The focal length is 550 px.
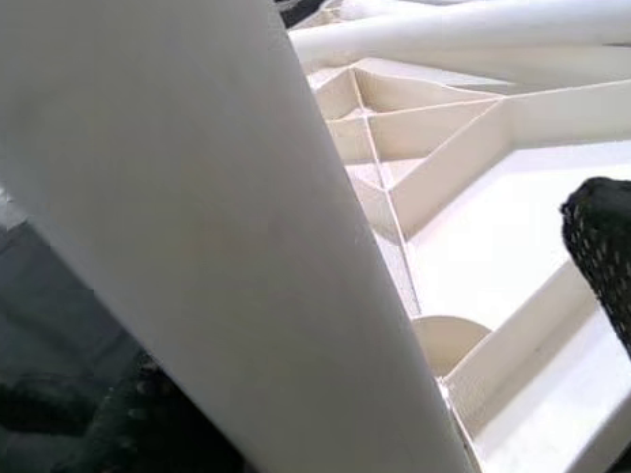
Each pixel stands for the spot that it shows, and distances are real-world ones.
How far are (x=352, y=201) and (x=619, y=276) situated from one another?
0.141 ft

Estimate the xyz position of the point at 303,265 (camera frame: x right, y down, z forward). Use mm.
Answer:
(-1, 3, 63)

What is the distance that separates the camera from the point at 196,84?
57 mm

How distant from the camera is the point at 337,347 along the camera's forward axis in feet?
0.223

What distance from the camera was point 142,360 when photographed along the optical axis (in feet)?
0.252

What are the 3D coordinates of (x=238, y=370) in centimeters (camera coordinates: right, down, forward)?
(-0.9, 1.6, 6.7)

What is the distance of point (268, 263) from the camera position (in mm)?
62

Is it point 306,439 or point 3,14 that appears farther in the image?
point 306,439

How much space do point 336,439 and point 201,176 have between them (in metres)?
0.040

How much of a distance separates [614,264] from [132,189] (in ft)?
0.221

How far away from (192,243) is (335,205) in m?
0.016

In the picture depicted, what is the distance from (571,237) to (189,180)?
6.7 cm

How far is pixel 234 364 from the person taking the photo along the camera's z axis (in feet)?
0.217

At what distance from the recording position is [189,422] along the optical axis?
0.071 meters

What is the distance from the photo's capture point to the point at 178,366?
0.066m

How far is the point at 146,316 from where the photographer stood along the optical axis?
0.207 ft

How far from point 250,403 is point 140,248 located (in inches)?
0.93

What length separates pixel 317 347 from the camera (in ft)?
0.221

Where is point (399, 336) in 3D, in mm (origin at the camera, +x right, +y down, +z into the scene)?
(11, 13, 73)
